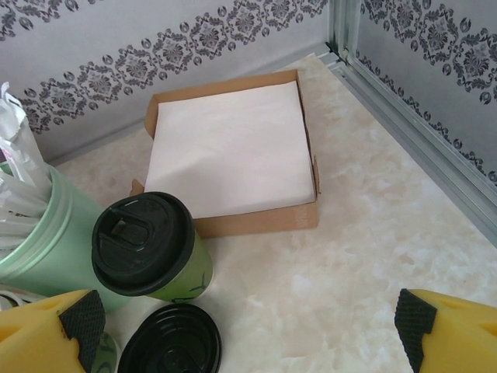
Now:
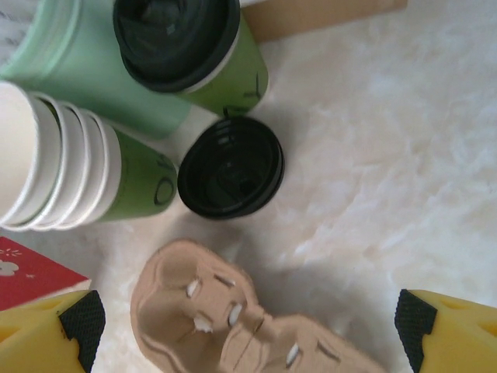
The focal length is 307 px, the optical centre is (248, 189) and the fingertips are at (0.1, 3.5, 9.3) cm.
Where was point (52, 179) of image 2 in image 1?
out of view
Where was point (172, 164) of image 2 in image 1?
[114, 344]
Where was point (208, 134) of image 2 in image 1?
[154, 319]
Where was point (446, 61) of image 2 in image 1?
[346, 272]
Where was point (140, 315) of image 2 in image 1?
out of view
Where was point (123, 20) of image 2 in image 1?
[101, 234]
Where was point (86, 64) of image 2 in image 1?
[59, 262]
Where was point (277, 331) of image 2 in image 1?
out of view
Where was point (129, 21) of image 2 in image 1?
[106, 236]
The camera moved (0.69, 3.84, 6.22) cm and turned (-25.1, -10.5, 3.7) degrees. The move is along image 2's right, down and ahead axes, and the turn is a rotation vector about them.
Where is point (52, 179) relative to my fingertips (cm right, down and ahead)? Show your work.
Same point in image 1: out of view, so can't triangulate
Estimated depth: about 17.1 cm
Right of the camera: about -11.1 cm
Down from the camera: about -0.6 cm
From the fingertips = (right, down, depth) - fingertips = (-11.1, -0.6, 17.1) - (0.1, 3.5, 9.3) = (-11.2, -4.1, 7.8) cm
Between the fingers? no
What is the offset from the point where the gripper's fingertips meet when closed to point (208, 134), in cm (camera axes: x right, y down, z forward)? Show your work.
Same point in image 1: (154, 319)
Lens distortion: small
Without the rotation = (154, 319) rotated by (25.1, 10.5, -3.7) degrees = (222, 179)
Parallax in y = 179 - 134 = 45 px
Pixels from centre = 179 - 189 = -10 px
Depth = (focal length * move down - pixels from centre * move ahead) / parallax = (307 * 3.84 - (-10) * 6.22) / 45 = (1178.88 - (-62.2)) / 45 = 1241.08 / 45 = 27.6 cm
Right of the camera = (x - centre x) * depth / focal length = (208 - 248) * 27.6 / 307 = -3.6 cm
Down from the camera = (y - centre y) * depth / focal length = (134 - 189) * 27.6 / 307 = -4.9 cm
From the fingertips = (right, down, depth) - fingertips = (-3.6, -4.9, 27.6) - (0.1, 3.5, 9.3) = (-3.7, -8.4, 18.3) cm
Between the fingers? no
